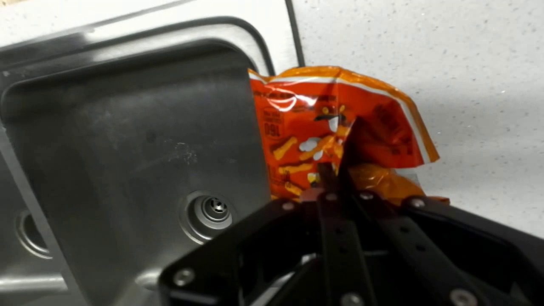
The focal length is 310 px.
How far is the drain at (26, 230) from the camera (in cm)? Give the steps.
Actual span ≈ 10.0 cm
Endpoints: (18, 215), (40, 257)
Apparent span = √((40 − 18)² + (257 − 215)²) = 47 px
Depth = focal length × actual span ÷ apparent span = 310 × 10.0 ÷ 47 = 66.0 cm
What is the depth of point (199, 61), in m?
0.453
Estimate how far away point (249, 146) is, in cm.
49.9
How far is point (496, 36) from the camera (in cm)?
28.2
